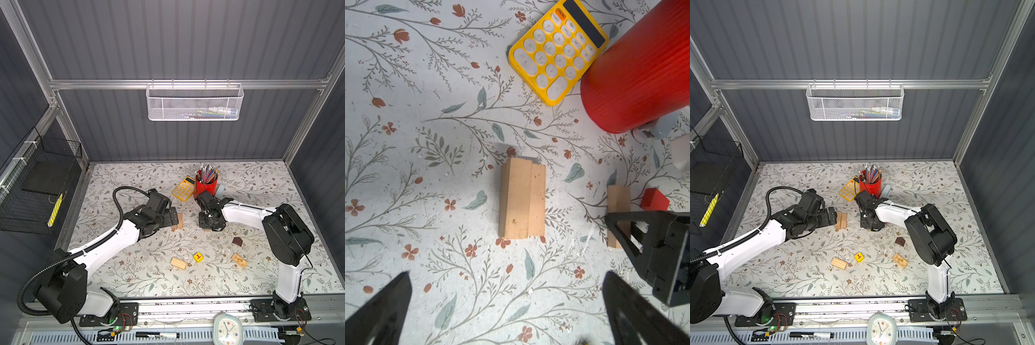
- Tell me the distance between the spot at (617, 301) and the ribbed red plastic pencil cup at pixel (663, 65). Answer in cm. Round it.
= 20
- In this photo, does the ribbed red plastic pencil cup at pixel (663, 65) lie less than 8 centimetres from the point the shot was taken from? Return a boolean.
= false
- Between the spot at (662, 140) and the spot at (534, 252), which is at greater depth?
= spot at (662, 140)
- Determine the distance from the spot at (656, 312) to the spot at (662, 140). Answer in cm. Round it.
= 33
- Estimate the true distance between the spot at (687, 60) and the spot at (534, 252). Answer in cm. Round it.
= 22
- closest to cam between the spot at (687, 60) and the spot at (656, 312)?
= spot at (656, 312)
